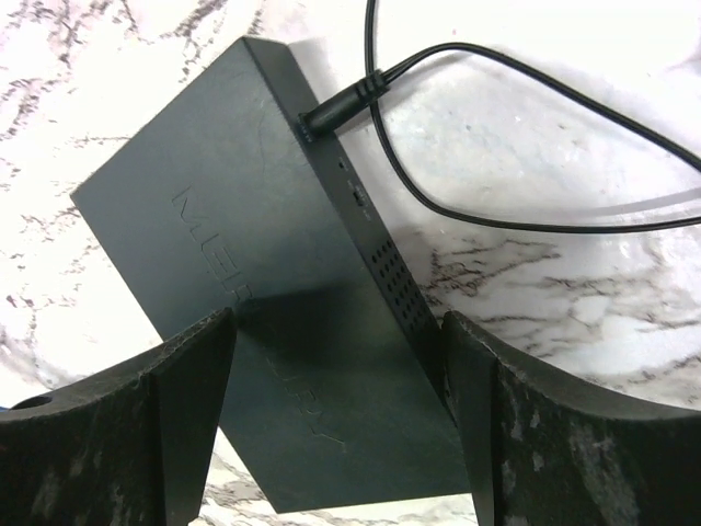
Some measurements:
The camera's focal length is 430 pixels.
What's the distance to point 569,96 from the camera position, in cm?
11.4 centimeters
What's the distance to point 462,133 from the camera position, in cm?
12.8 centimeters
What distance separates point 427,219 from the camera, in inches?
5.6 inches
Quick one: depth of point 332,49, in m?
0.133 meters
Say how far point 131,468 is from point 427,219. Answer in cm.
10.5 centimeters
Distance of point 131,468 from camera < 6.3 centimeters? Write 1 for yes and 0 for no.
0
